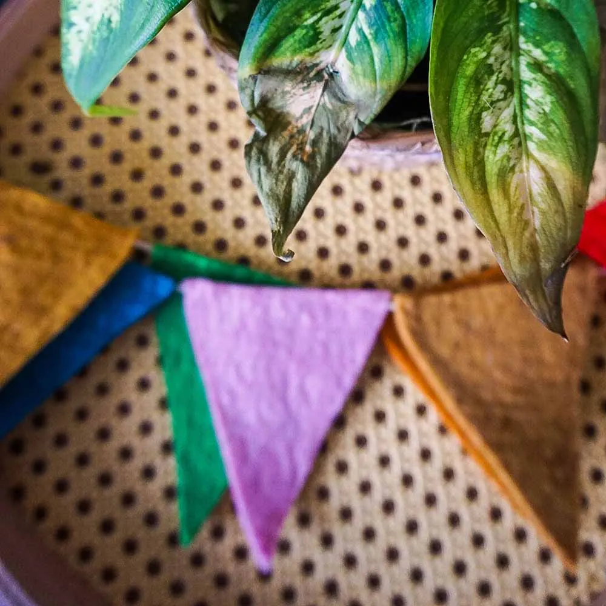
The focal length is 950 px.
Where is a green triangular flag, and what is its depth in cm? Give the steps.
Location: (190, 388)
Opposite edges: (193, 253), (193, 539)
Apparent size = 539 - 253 = 286 px
True size ≈ 10.2 cm
Distance = focal length × true size / apparent size = 950 × 10.2 / 286 = 33.9 cm
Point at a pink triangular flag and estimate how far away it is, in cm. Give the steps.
Location: (276, 385)
Opposite edges: (259, 567), (290, 288)
Apparent size = √((290 - 259)² + (567 - 288)²) = 281 px
True size ≈ 9.8 cm
Distance = focal length × true size / apparent size = 950 × 9.8 / 281 = 33.1 cm
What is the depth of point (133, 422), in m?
0.341
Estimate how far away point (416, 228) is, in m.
0.355
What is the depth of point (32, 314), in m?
0.324
